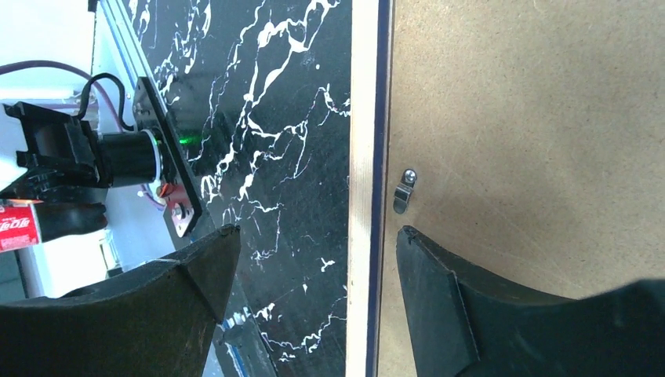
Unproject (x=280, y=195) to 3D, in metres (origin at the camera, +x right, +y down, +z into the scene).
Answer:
(-0.039, 0.002, 0.251)

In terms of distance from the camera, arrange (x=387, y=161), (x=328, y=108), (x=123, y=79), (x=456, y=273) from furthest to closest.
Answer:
(x=123, y=79) > (x=328, y=108) > (x=387, y=161) > (x=456, y=273)

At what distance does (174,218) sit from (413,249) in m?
0.37

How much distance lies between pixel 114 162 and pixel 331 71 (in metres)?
0.28

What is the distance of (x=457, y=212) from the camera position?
0.14 meters

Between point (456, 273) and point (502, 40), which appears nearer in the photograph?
point (456, 273)

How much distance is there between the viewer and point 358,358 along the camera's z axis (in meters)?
0.20

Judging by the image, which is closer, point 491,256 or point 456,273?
point 456,273

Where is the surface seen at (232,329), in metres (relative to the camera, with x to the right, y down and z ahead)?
(-0.106, 0.144, 0.355)

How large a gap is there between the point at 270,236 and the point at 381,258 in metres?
0.12

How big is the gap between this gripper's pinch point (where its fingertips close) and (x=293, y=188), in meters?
0.09

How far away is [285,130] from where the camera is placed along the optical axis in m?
0.23

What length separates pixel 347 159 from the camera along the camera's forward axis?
196mm

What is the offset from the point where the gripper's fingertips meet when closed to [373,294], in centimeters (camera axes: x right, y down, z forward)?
(3.0, 3.7, 3.3)

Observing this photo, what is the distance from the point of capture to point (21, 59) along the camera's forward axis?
1.745ft

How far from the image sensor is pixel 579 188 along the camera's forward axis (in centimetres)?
11.1

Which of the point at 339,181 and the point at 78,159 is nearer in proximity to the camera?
the point at 339,181

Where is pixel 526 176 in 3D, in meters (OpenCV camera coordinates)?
(0.070, -0.006, 0.122)

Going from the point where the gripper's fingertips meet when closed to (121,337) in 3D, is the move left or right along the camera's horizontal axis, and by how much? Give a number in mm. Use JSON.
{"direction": "left", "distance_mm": 34}

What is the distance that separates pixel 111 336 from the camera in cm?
6.3

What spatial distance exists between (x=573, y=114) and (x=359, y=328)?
144 millimetres

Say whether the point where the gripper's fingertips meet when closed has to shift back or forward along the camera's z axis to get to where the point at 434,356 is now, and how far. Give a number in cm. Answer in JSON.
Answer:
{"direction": "back", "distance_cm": 5.2}

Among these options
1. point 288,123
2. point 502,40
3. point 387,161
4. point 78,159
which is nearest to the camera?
point 502,40

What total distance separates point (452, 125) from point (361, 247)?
7.5 cm

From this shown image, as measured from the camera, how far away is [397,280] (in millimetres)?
174

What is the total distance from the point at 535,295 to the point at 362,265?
112mm

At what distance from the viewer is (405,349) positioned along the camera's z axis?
0.584ft
